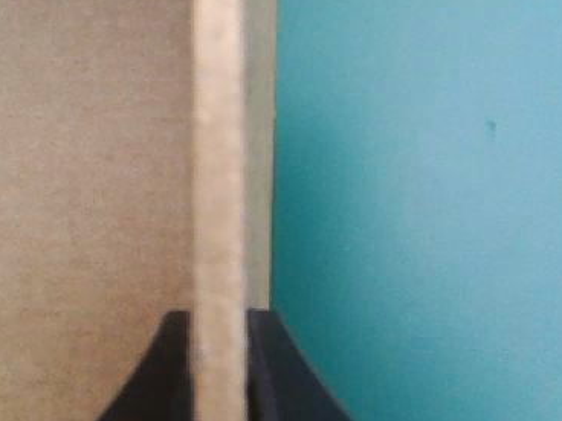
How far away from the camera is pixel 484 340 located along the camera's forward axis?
0.844ft

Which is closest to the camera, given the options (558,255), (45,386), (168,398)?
(168,398)

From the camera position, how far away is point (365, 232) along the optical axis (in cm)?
26.6

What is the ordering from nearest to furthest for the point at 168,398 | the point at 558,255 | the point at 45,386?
the point at 168,398 → the point at 45,386 → the point at 558,255

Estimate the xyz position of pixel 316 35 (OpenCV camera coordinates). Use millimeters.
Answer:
(13, -64, 277)

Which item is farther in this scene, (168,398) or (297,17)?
(297,17)

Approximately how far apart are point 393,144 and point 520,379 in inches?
3.40

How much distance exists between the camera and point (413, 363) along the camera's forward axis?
0.850 feet

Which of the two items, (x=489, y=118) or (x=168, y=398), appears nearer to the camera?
(x=168, y=398)

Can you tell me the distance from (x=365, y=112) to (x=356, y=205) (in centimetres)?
3.4

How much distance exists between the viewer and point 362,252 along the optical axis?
266 mm

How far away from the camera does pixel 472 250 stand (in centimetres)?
26.1

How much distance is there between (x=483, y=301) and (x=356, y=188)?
0.055m

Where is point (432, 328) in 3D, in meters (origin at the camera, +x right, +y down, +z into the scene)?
(0.050, 0.039, 0.260)

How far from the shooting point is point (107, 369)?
178mm

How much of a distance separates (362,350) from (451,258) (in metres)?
0.043

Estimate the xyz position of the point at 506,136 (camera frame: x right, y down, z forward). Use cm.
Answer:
(7.6, -2.5, 26.4)

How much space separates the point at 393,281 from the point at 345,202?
3.1 centimetres

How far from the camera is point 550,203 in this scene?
0.851 feet

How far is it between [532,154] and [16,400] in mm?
181

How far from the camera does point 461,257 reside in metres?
0.261

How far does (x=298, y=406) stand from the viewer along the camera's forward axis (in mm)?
91
